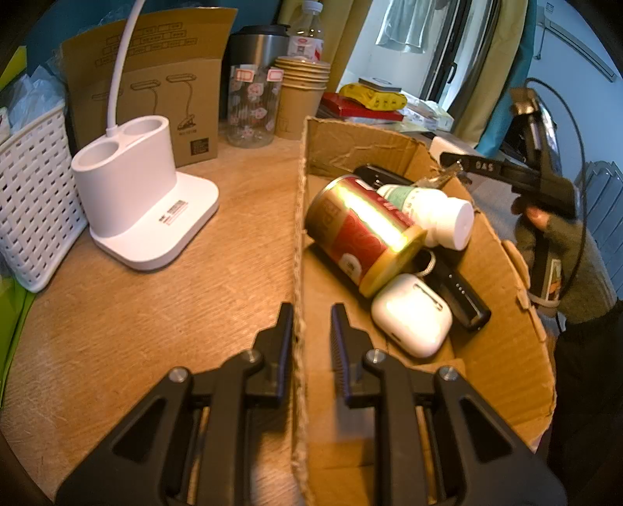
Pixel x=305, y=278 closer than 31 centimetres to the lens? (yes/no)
Yes.
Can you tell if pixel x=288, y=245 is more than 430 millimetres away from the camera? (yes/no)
No.
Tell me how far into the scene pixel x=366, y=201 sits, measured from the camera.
Approximately 13.3 centimetres.
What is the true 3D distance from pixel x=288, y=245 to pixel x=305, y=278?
Approximately 3.2 centimetres.
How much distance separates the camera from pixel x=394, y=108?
Approximately 41.0 centimetres.
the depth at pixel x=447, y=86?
Approximately 81.9 centimetres.
